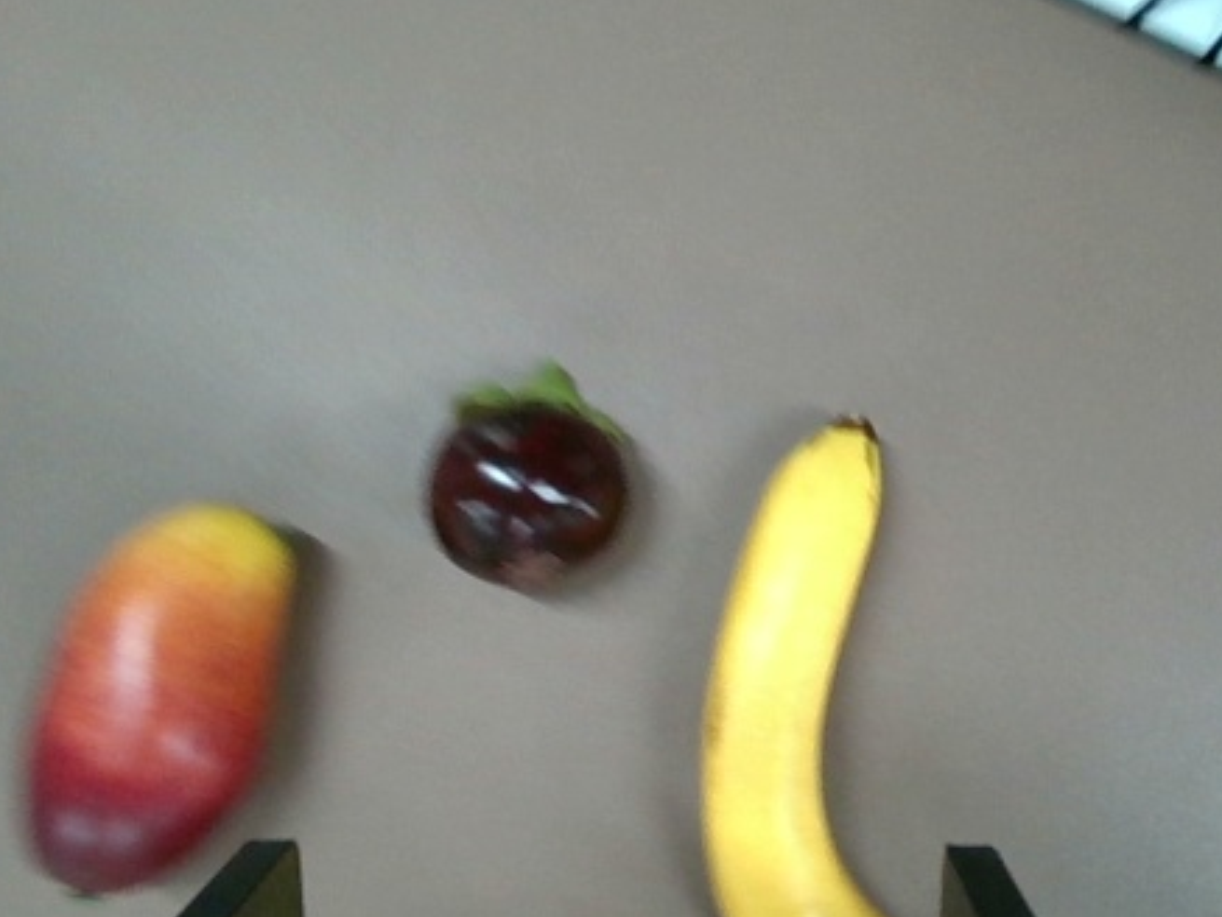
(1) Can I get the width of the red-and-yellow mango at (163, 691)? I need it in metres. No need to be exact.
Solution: 0.07 metres.
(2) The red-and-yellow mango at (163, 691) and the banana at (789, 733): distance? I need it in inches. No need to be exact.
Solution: 7 inches.
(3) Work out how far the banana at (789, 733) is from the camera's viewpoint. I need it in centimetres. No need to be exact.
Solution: 31 centimetres.
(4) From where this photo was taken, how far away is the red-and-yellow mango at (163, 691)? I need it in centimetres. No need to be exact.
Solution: 31 centimetres.
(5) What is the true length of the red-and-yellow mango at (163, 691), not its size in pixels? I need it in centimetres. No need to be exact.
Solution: 12 centimetres.
